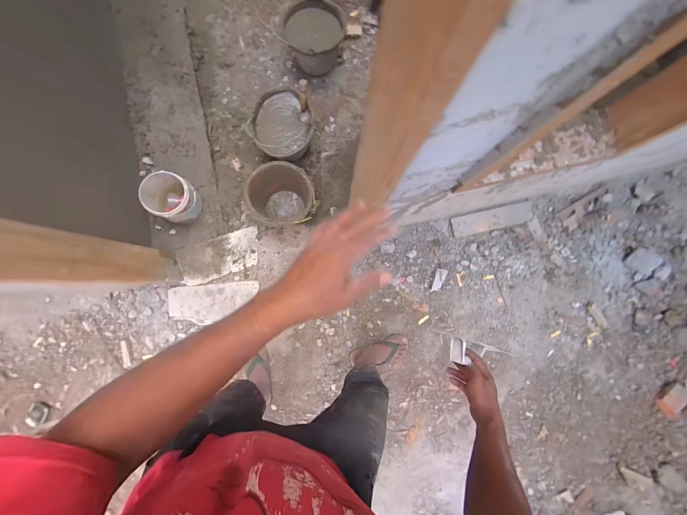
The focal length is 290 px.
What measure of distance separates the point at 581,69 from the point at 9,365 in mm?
2050

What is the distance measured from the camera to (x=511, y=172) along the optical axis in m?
0.769

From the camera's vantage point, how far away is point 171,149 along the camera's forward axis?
1.320 metres

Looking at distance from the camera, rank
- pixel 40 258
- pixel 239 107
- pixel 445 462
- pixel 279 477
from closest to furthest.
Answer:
pixel 279 477 → pixel 40 258 → pixel 445 462 → pixel 239 107

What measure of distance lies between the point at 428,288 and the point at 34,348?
1.716 m

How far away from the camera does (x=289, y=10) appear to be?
4.451 ft

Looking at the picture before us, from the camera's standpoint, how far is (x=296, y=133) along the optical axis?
120.0 centimetres

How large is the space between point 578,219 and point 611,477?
1.153 metres

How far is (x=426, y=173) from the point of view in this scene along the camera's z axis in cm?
63.4

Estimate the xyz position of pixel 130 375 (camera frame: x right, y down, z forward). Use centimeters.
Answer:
(-21.3, 11.8, 28.9)

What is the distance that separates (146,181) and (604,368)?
7.033 ft

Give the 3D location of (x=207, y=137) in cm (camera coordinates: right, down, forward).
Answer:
(-63.8, -56.4, 135.6)

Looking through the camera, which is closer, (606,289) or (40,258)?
(40,258)

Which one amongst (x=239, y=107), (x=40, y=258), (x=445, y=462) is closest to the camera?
(x=40, y=258)

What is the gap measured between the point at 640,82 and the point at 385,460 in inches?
58.94

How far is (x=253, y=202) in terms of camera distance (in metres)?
1.255

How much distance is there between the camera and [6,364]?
1.228 m

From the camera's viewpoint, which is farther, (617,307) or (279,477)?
(617,307)

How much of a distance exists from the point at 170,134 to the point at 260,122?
1.461 ft

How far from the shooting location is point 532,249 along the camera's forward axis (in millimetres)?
1325

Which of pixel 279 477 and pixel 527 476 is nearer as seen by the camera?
pixel 279 477

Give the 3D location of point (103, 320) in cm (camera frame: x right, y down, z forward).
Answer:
(-104.1, 27.3, 125.5)

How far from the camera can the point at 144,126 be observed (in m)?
1.335
